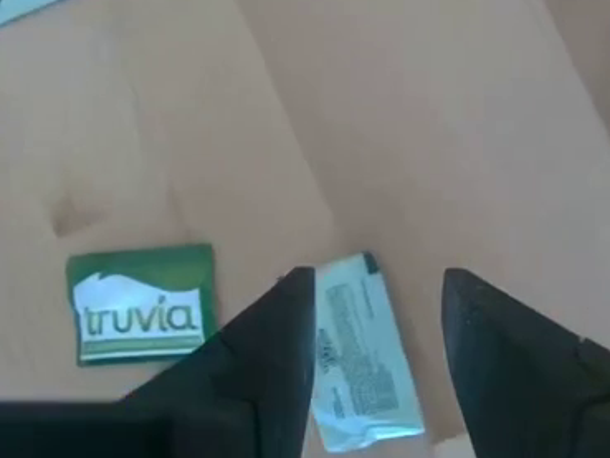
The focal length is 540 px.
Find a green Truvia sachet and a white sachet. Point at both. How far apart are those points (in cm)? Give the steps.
Green Truvia sachet: pixel (139, 306), depth ≈ 18.7 cm
White sachet: pixel (354, 364), depth ≈ 18.0 cm
Gap across the image ≈ 7.7 cm
Depth gap = 18.7 - 18.0 = 0.7 cm
Distance = sqrt(gap across the image^2 + depth gap^2) = sqrt(7.7^2 + 0.7^2) = 7.7 cm
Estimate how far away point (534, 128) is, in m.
0.177
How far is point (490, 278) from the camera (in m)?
0.178
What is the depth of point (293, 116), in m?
0.186
